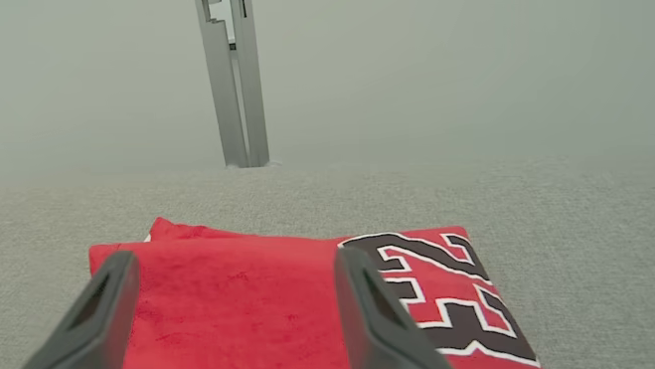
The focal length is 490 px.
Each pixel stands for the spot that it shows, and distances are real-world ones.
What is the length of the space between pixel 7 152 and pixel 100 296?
92.9 cm

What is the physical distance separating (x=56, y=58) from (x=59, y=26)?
0.171 feet

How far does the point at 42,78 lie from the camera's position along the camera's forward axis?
0.76 m

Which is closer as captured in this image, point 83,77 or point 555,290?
point 555,290

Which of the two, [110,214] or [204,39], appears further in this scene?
[204,39]

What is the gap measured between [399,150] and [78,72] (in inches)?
20.96

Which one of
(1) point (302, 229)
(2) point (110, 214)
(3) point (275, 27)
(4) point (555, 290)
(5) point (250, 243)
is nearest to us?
(5) point (250, 243)

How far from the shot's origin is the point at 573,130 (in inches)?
30.80

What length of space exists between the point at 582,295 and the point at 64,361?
29.1 cm

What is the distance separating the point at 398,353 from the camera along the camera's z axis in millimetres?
82

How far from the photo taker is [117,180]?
48.5 centimetres

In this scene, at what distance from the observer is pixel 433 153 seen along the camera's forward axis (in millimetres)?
801

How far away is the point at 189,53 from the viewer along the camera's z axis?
74.5cm

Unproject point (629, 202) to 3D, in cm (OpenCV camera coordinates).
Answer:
(20.7, 1.4, 39.0)

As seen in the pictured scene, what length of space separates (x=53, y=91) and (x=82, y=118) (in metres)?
0.07

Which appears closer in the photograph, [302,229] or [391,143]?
[302,229]

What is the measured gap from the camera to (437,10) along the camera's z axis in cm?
71.4

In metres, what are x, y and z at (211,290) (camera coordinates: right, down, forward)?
(-0.059, 0.056, 0.247)

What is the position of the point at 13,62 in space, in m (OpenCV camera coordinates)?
(-0.522, -0.211, 0.750)

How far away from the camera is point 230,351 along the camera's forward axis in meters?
0.22

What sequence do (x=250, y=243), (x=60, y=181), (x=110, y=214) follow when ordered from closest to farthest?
(x=250, y=243) < (x=110, y=214) < (x=60, y=181)

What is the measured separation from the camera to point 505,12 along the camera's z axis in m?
0.71

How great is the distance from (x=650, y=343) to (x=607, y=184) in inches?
6.95
